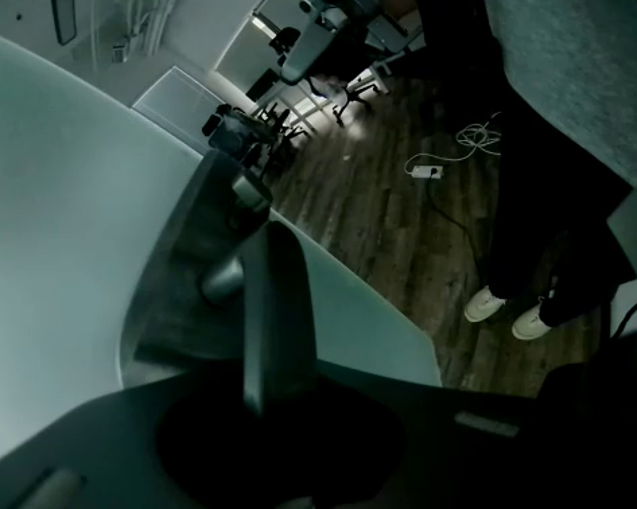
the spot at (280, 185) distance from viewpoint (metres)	2.36
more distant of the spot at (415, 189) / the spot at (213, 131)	spot at (213, 131)
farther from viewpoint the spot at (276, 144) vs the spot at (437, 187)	spot at (276, 144)
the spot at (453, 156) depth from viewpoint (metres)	1.12
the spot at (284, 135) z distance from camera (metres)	2.57
